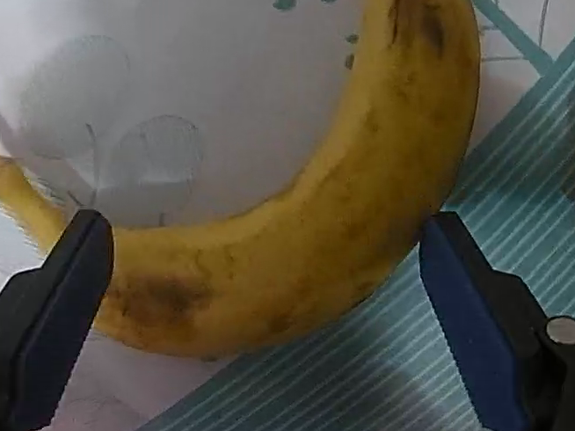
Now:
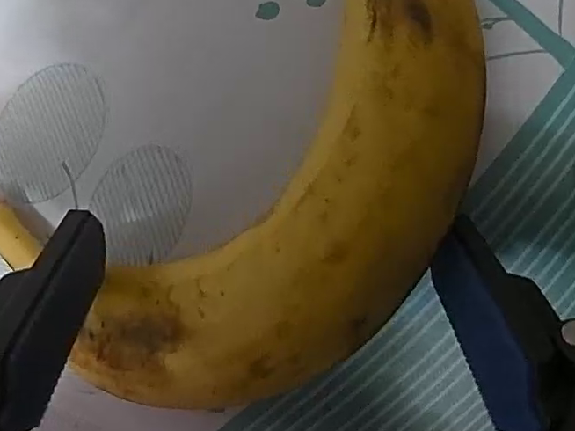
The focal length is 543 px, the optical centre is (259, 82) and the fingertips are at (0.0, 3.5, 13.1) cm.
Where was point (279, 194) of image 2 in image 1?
[298, 172]
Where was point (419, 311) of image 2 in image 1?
[398, 280]
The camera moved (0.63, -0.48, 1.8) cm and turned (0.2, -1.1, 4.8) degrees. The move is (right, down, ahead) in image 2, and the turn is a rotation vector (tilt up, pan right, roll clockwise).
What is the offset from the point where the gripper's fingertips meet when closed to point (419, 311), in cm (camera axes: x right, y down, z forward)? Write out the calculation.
Match in image 1: (398, 280)
Lens distortion: too large to triangulate
Depth by eye ≈ 12.0 cm
Right of the camera ≈ 3.9 cm
Down from the camera ≈ 5.6 cm
From the fingertips = (right, down, depth) − fingertips = (3.9, 5.6, 12.0) − (0.0, 3.5, 13.1) = (3.9, 2.1, -1.1) cm
Would the fingertips close on that exact spot? maybe
